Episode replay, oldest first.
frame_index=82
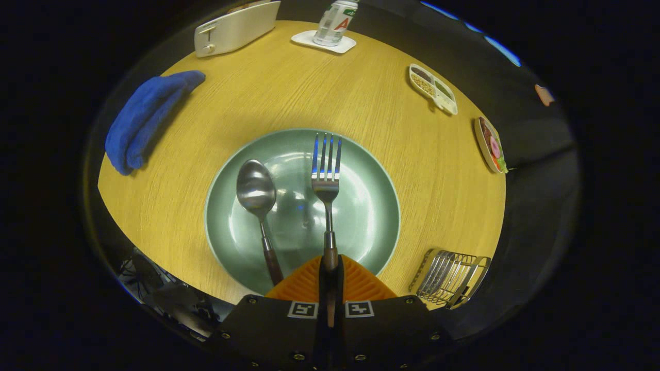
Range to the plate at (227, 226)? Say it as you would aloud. Fourteen centimetres.
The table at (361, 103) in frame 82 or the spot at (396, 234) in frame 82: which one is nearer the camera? The spot at (396, 234) in frame 82.
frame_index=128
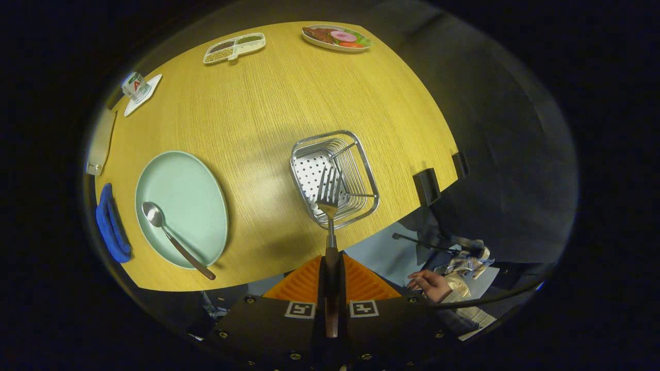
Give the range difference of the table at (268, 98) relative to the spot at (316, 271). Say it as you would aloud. Thirteen centimetres.
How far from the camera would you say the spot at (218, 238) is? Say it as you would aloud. Nineteen centimetres.
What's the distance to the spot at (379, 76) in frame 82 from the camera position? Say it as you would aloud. Twenty-six centimetres.
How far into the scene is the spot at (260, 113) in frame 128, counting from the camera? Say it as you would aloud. Twenty-four centimetres.
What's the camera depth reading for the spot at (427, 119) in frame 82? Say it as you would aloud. Twenty-seven centimetres.
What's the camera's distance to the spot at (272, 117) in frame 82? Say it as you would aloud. Eighteen centimetres.
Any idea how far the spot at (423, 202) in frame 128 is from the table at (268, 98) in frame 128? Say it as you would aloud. Thirty-nine centimetres.
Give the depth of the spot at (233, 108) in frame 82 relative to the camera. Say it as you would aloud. Seventeen centimetres.
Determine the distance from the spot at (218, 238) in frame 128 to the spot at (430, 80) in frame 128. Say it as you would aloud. Seventy-five centimetres.
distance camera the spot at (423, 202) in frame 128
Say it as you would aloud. Thirty-two centimetres.
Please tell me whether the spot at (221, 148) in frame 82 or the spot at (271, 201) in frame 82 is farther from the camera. The spot at (221, 148) in frame 82.
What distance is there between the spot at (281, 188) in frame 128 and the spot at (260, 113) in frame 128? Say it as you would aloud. Sixteen centimetres.
